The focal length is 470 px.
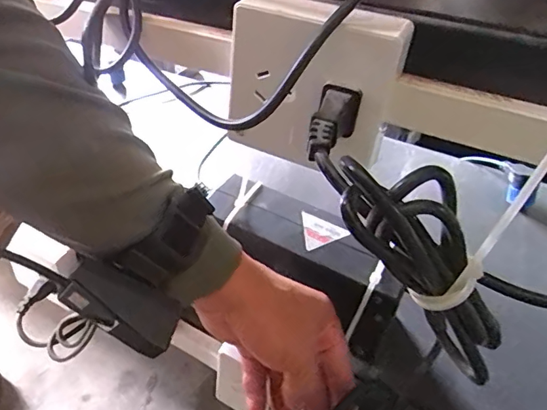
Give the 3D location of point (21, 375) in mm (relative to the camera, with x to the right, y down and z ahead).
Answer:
(-304, 202, 560)

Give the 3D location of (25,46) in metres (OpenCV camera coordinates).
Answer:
(-0.127, -0.081, 0.220)

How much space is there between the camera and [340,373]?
1.217ft

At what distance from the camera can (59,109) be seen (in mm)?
236

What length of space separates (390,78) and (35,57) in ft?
0.59

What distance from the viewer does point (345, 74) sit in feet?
0.76

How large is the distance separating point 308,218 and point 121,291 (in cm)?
19.5

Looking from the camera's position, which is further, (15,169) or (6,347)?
(6,347)

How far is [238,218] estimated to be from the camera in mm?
411

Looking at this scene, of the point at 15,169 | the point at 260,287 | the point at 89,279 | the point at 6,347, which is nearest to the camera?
the point at 15,169

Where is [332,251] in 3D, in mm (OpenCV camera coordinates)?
(45, 35, 398)

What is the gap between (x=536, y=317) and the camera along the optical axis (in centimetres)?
48.5

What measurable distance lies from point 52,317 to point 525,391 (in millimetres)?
527

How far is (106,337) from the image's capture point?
607mm

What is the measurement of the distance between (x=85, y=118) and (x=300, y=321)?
0.19 meters

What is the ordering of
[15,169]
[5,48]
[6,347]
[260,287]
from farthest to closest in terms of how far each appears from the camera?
[6,347] → [260,287] → [15,169] → [5,48]

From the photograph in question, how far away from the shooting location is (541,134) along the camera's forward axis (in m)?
0.22

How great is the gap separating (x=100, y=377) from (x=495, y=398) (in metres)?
0.42

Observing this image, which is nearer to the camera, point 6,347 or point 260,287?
point 260,287

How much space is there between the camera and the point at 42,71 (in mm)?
227

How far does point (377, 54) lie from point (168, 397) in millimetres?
486

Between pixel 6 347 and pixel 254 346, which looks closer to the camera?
pixel 254 346

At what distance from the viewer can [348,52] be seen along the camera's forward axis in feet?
0.74
